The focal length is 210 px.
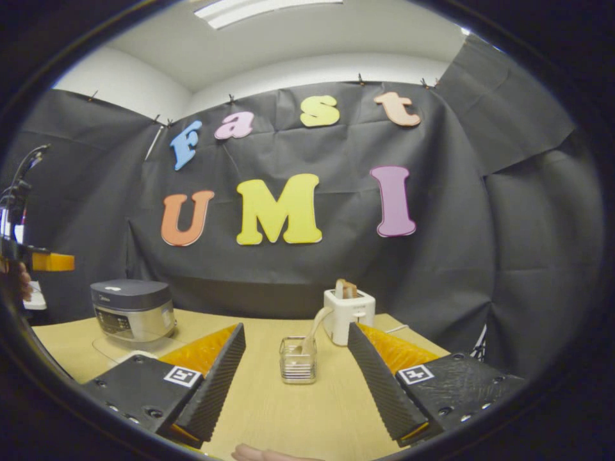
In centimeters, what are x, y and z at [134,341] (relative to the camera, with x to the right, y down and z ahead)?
(-43.7, 30.8, 32.2)

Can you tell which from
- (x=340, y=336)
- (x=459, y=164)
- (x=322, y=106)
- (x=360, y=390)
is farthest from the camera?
(x=322, y=106)

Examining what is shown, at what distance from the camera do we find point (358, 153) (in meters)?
0.857

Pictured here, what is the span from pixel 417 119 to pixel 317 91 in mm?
555

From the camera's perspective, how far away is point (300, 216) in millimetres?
842

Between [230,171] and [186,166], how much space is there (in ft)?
1.019

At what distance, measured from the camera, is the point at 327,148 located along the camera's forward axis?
0.889 m

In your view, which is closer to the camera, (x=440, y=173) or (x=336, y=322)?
(x=336, y=322)

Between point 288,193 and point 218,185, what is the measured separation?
1.186ft

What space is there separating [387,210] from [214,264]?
0.766 metres

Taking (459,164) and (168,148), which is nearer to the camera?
(459,164)

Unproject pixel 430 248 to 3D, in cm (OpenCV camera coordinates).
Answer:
(49.9, 7.0, 75.0)

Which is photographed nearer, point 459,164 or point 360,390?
point 360,390

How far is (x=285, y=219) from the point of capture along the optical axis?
84.9cm

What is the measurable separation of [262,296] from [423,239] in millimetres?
698

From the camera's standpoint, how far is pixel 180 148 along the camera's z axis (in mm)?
1020

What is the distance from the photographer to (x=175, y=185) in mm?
966

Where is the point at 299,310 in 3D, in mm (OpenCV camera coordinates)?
(-27, 356, 778)

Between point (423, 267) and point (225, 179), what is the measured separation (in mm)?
976

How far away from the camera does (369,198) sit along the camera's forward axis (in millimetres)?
818

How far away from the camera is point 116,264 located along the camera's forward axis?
808 millimetres

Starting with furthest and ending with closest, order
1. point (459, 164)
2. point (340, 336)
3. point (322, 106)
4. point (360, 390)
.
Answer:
point (322, 106) → point (459, 164) → point (340, 336) → point (360, 390)

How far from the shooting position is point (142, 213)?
936 mm
